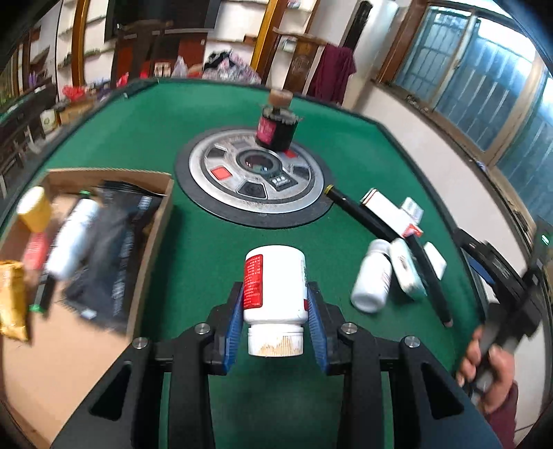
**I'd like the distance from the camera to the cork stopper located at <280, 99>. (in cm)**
25.7 centimetres

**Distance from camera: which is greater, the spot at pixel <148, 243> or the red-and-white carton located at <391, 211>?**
the red-and-white carton located at <391, 211>

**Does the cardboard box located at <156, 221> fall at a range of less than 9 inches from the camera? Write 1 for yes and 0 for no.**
1

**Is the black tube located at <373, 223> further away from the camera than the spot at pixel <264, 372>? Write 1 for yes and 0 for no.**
1

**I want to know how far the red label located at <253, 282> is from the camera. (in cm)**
10.3 centimetres

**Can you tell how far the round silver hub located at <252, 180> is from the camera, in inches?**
10.3 inches

